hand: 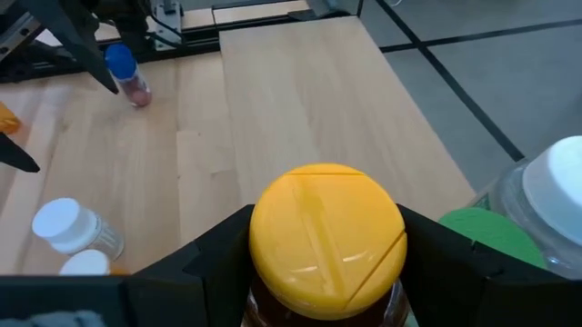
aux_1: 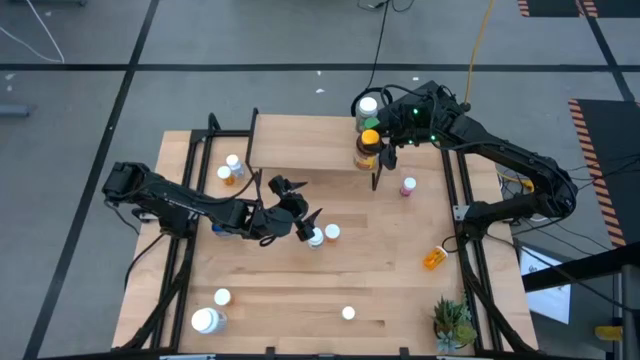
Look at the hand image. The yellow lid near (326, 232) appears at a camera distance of 8.3 cm.
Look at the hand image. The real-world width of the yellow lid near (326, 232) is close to 4.5 cm.
